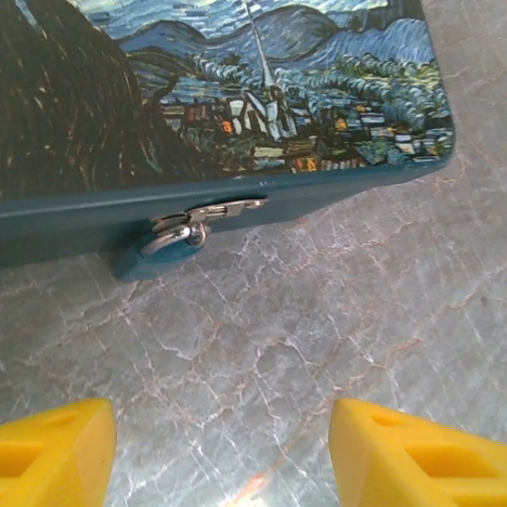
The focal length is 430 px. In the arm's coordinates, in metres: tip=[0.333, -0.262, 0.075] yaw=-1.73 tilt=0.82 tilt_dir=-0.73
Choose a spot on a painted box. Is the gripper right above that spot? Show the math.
Painted box: at (44, 125)
Spot straight below the gripper: (131, 395)
Error right in the picture ≈ -0.042 m
Error up in the picture ≈ 0.054 m
Picture right, in the arm's axes = (cos(yaw), sin(yaw)) = (cos(-1.73), sin(-1.73)) = (-0.159, -0.987)
Picture up, in the arm's axes = (-sin(yaw), cos(yaw)) = (0.987, -0.159)
Move = error right × picture right + error up × picture up = -0.042 × (-0.159, -0.987) + 0.054 × (0.987, -0.159) = (0.060, 0.033) m
Target = tip + move = (0.333, -0.262) + (0.060, 0.033) = (0.393, -0.229) m
Length of the move = √(0.060² + 0.033²) = 0.068 m
Lined up (within 0.02 m)? 0.068 ≥ 0.02, so no
